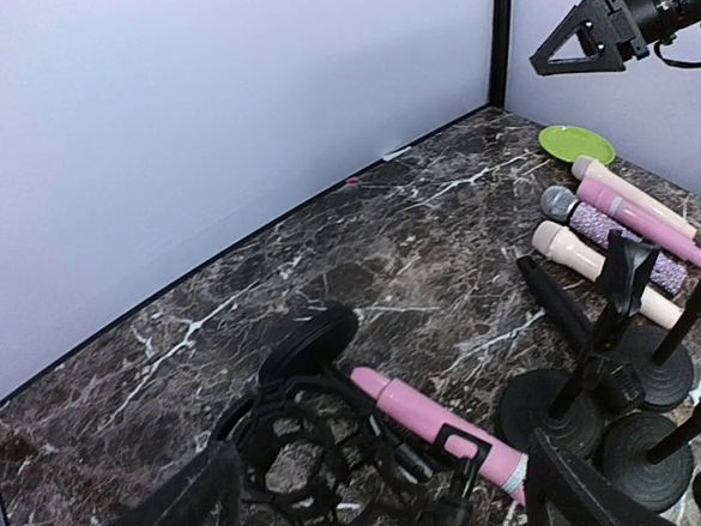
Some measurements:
For the TCP to aim directly at the pale pink microphone at [505, 466], the required in-plane correction is 104 millimetres right and 194 millimetres down.
To bring the tool in line with the black clip stand at [662, 361], nudge it right.
The remaining forward travel before the fingers are even with the pale pink microphone at [505, 466] is 130 millimetres.
Counting only the direction the gripper points, the black clip stand at [662, 361] is ahead of the jaw tips by 210 millimetres.
